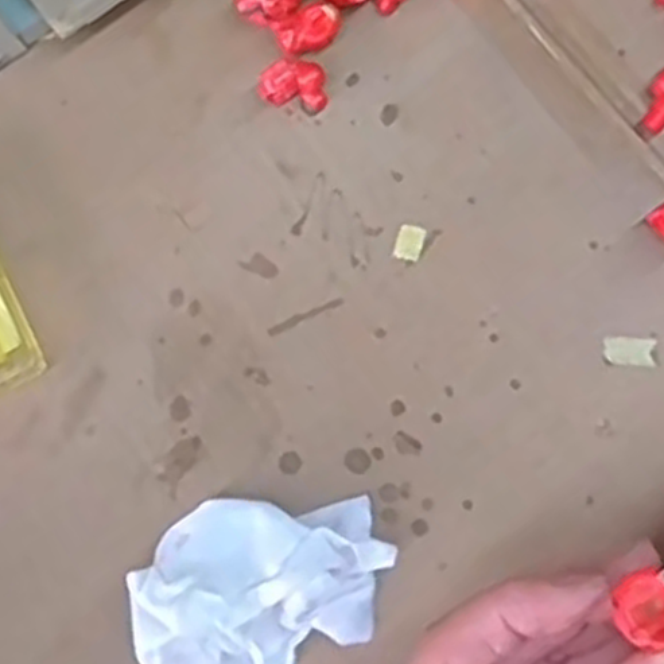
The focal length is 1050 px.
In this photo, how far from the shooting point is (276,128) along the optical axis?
1.082ft

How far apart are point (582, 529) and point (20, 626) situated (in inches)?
6.47

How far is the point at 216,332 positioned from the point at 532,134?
0.381 feet

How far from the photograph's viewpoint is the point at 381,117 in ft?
1.078

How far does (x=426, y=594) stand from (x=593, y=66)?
169 mm

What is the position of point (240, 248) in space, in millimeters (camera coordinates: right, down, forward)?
(-28, -26, 327)

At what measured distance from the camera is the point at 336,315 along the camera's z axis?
322 millimetres

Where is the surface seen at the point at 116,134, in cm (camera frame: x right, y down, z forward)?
(-6.9, -6.3, 33.2)

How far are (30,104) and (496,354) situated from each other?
16.8 cm

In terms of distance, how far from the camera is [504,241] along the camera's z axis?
1.051 feet

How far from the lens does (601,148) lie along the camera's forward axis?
1.054 feet

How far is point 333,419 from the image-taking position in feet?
1.043

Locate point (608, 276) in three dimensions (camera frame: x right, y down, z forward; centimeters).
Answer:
(8.4, -1.7, 31.6)

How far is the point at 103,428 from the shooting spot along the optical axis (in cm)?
32.1

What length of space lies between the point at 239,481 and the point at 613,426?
112 millimetres

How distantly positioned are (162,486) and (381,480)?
6.5 centimetres

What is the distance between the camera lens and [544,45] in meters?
0.327

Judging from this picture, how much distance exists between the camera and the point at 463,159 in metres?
0.325
